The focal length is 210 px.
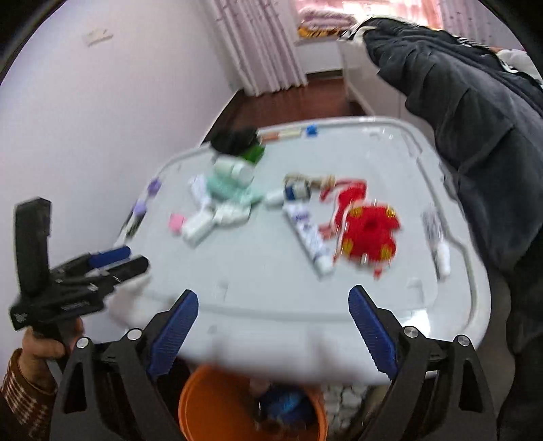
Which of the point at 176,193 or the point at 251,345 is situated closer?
the point at 251,345

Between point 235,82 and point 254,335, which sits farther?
point 235,82

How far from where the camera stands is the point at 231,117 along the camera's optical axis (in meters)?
1.53

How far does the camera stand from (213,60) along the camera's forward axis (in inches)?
48.64

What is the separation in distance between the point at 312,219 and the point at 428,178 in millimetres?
195

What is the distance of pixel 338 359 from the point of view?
6.63 inches

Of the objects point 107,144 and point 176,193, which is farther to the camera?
point 107,144

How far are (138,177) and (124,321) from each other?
0.67m

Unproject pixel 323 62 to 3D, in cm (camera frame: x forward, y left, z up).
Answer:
(140.9, -46.5, 161.2)

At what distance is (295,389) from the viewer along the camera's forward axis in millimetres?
361

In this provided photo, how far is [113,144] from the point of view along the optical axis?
0.56 meters

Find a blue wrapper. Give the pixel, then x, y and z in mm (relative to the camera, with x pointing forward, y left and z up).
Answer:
(285, 402), at (344, -26, -360)

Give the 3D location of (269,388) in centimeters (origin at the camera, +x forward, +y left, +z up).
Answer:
(37.7, 0.9, -34.3)

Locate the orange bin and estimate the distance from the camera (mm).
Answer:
(217, 403), 317 mm

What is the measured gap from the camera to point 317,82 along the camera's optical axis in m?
1.57

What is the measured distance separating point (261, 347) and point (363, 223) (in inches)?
6.81

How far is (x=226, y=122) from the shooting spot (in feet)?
4.82

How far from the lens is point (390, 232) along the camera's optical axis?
214 mm

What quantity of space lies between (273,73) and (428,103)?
1.71 meters
